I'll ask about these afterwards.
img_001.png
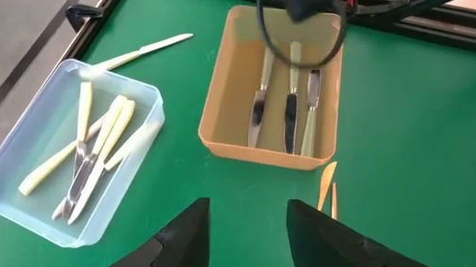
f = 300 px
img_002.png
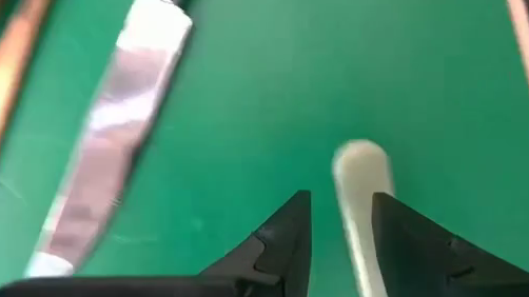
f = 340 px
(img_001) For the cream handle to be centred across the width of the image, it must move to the right.
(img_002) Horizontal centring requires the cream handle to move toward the left.
